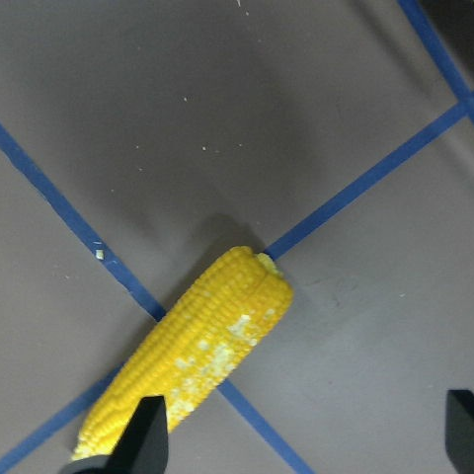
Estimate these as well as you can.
Query: What depth does the camera see the yellow corn at pixel [235, 303] at? No need to be exact.
Result: Depth: 252 mm.
Query: Left of the end effector or right of it, where's the yellow corn at pixel [235, 303]?
Result: Left, judging by the image.
Query: Is moving up or moving down in the wrist cam view what aims the gripper at the yellow corn at pixel [235, 303]?
Result: In the picture, up.
